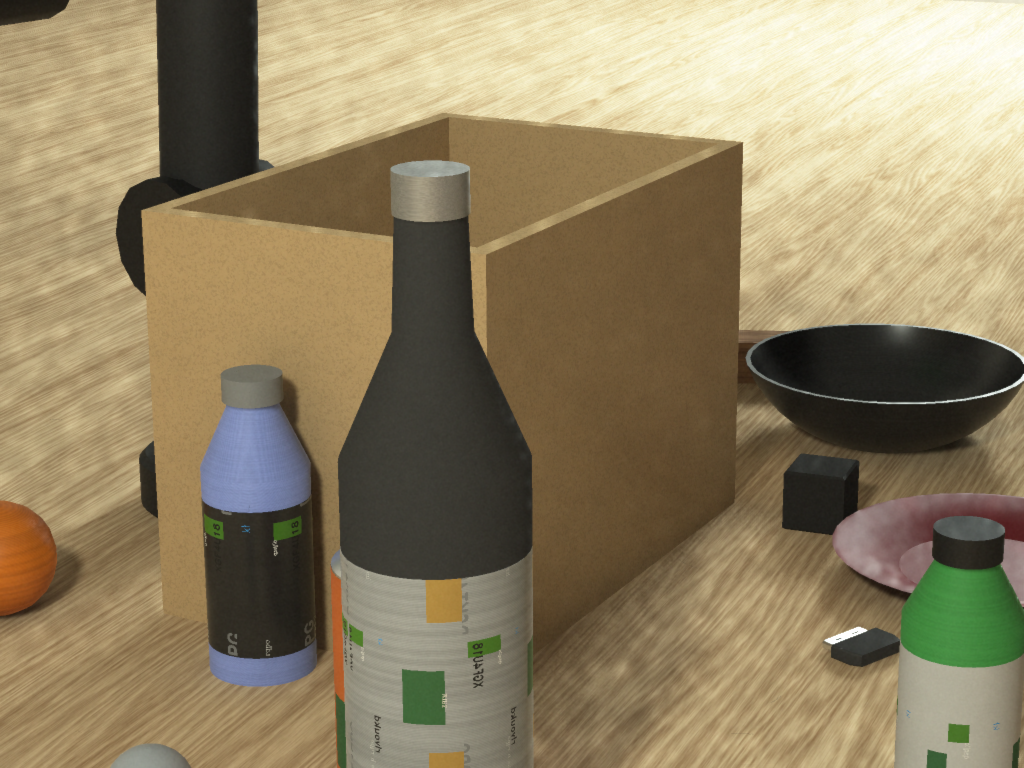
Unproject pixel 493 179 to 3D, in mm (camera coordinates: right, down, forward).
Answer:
(-11, -124, 1401)

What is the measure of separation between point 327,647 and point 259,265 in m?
0.20

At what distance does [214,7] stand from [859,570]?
1.537 feet

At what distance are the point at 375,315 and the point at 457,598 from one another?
0.26 meters

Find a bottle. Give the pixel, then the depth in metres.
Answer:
(258,537), 1.120 metres

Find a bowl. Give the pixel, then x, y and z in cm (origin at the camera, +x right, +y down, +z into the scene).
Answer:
[886, 377], at (25.5, -0.4, 157.2)

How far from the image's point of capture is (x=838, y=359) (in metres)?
1.58

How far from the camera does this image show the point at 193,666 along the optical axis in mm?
1167

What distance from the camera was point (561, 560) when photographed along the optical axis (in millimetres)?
1192

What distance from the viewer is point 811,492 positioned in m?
1.33

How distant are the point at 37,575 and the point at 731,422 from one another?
0.42 metres

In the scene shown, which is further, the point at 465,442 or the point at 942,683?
the point at 942,683

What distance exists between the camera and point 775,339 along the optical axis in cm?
155.6

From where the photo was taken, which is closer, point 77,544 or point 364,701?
point 364,701

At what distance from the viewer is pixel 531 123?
54.47 inches

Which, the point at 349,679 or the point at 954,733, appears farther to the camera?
the point at 954,733

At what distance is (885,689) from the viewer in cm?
113.6

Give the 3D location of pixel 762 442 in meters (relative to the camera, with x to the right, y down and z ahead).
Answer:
(0.162, 0.038, 1.498)

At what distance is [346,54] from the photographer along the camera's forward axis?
118.59 inches
